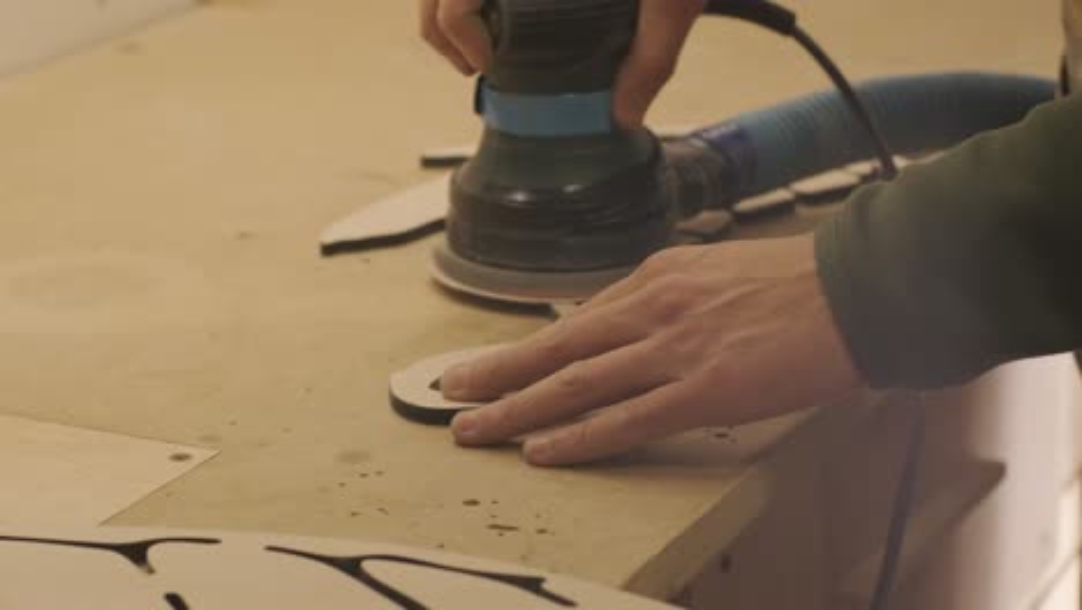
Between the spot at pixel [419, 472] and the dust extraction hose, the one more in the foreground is the spot at pixel [419, 472].
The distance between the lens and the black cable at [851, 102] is 1.68 m.
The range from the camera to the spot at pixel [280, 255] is 1.68 m.
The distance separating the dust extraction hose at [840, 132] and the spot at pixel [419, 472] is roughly 0.41 m.
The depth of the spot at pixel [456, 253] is 1.63 m.
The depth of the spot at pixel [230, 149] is 1.85 m.
